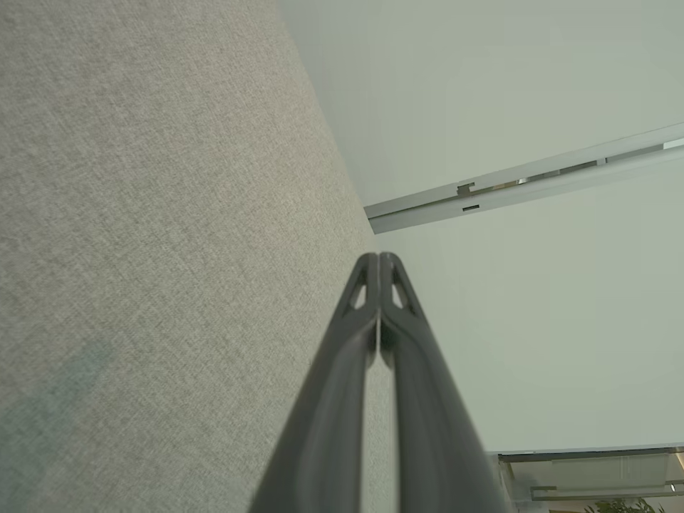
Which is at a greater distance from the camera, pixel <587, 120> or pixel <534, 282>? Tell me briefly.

Pixel <534, 282>, by depth.

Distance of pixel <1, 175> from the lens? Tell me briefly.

Its depth is about 12.3 cm.

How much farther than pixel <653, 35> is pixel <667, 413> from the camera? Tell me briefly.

Around 39.6 cm deeper.

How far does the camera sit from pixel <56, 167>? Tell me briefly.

The depth is 13.9 cm.

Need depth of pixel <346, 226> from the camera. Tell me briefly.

37.5 cm from the camera.

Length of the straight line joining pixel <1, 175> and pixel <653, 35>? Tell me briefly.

I'd say 77.7 cm.

